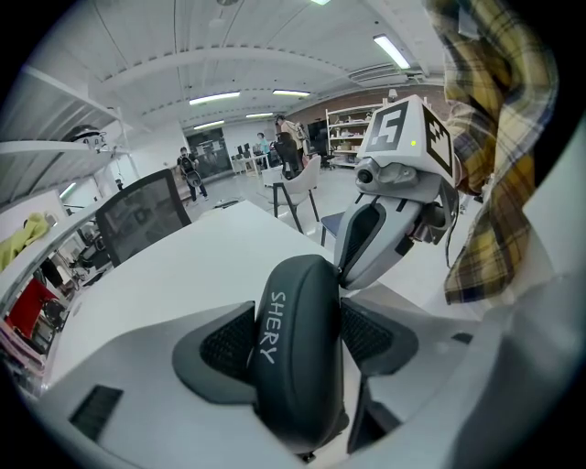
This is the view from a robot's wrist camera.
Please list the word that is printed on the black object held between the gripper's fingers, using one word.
SHERY
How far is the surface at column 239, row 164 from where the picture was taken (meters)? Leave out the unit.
5.10
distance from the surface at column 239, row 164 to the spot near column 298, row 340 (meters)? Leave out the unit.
6.22
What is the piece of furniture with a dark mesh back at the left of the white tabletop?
An office chair
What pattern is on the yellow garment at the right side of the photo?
The garment has a plaid pattern.
